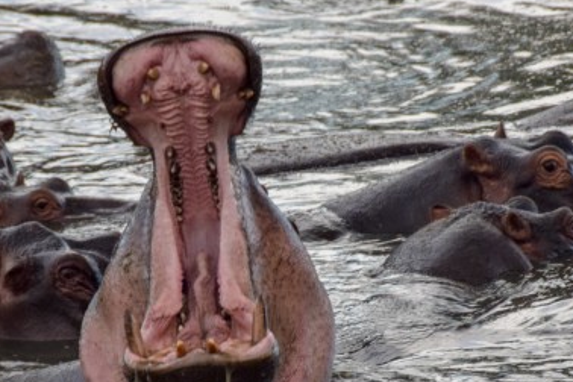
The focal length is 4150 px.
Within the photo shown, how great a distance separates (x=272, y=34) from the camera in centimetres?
2451

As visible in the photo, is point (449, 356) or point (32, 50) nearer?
point (449, 356)

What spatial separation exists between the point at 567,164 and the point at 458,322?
2995mm

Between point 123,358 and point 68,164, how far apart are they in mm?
10566

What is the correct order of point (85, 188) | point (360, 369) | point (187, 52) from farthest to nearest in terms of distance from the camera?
point (85, 188) > point (360, 369) > point (187, 52)

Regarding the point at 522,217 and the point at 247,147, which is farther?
the point at 247,147

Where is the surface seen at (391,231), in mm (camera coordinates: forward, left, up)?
(15571, -395, -151)

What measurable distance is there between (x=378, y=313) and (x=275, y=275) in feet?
12.6

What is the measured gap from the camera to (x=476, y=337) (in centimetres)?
1219

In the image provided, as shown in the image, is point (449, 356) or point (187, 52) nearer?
point (187, 52)

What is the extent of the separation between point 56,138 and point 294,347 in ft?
38.1

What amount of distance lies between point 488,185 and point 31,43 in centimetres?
805

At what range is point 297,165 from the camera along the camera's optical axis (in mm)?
17784

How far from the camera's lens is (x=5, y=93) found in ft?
76.0

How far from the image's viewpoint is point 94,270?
42.8 feet

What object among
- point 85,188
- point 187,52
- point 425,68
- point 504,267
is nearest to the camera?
point 187,52

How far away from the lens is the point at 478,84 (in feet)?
70.0

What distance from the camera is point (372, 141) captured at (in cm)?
1833

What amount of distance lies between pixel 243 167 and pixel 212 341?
0.63 metres

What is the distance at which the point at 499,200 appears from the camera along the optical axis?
51.0ft

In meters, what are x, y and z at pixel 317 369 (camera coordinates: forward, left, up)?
(9.31, -0.07, -0.40)

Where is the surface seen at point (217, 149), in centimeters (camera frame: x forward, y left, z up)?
(884, 15, 9)

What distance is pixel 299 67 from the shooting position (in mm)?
22821
